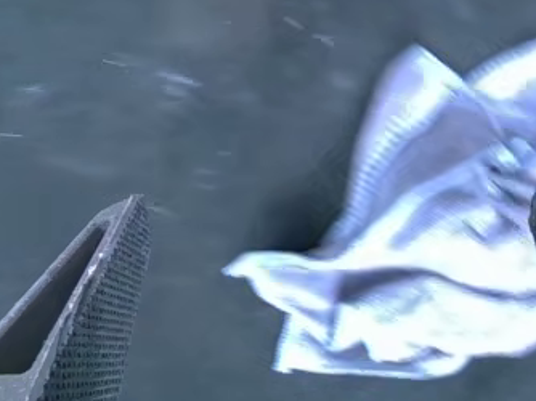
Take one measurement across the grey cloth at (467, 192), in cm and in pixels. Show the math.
Actual size ≈ 13.7 cm
Edge pixels: (412, 49), (529, 349)
Size in pixels = √((529 − 412)² + (349 − 49)²) = 322 px
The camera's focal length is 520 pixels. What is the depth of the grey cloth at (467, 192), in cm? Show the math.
Distance = focal length × actual size / size in pixels = 520 × 13.7 / 322 = 22.1 cm
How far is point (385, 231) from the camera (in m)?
0.200
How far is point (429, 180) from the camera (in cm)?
19.8
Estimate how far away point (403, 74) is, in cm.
21.1
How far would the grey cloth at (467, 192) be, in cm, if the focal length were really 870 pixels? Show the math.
Distance = focal length × actual size / size in pixels = 870 × 13.7 / 322 = 37.0 cm
